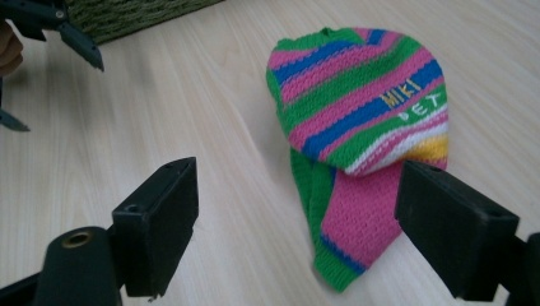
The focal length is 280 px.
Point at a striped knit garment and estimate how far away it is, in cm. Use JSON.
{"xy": [354, 79], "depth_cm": 20.6}
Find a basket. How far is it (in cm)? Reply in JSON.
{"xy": [107, 19], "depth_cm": 31.3}
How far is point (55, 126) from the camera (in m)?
0.280
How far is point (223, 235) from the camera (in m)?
0.211
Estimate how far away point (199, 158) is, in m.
0.245
